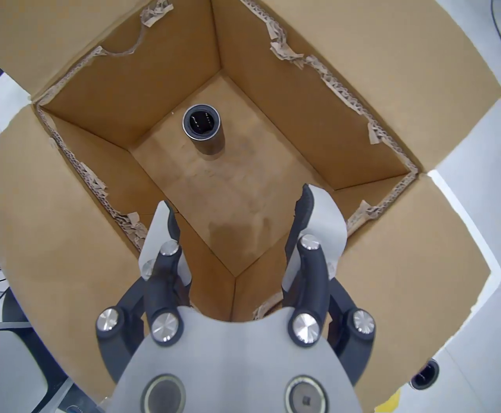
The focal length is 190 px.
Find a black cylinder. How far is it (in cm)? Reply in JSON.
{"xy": [202, 126], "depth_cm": 27.3}
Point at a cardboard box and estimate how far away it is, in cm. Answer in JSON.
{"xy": [348, 98], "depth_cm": 16.1}
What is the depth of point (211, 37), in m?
0.251
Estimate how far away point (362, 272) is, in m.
0.148
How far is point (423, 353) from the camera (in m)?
0.138
